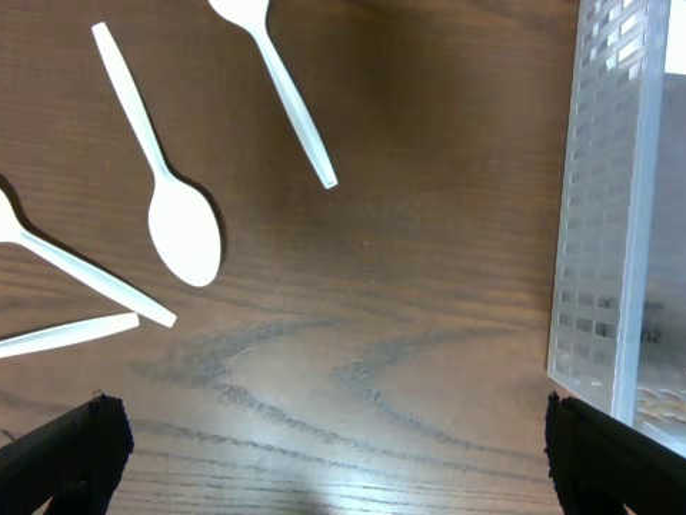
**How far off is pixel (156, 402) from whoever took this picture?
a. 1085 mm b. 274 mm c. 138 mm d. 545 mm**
b

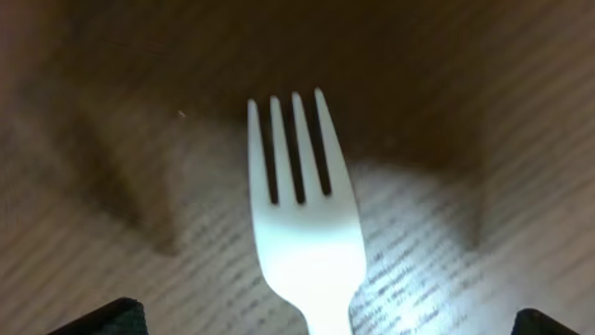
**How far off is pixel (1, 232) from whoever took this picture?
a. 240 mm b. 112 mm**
b

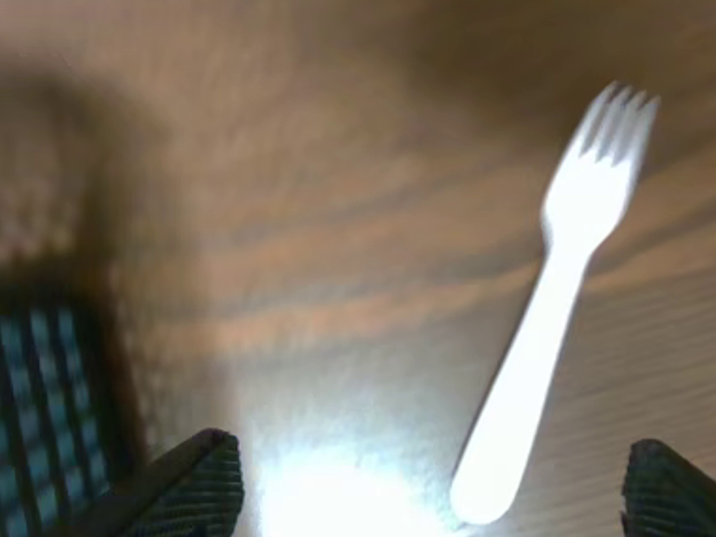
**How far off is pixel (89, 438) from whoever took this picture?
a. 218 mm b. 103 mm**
a

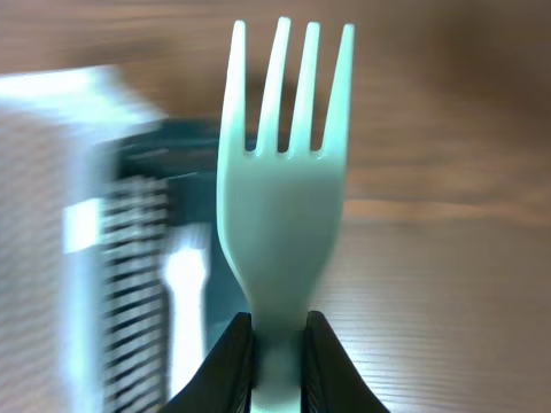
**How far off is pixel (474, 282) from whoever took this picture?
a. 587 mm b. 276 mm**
b

